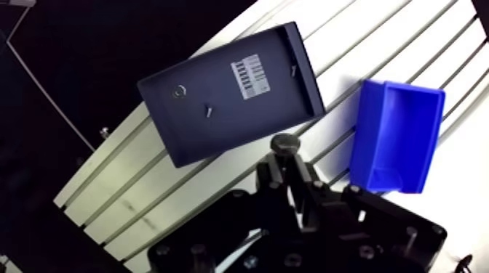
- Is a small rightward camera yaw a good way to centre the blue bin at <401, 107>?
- yes
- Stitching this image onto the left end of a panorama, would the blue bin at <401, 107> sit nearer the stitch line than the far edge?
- yes
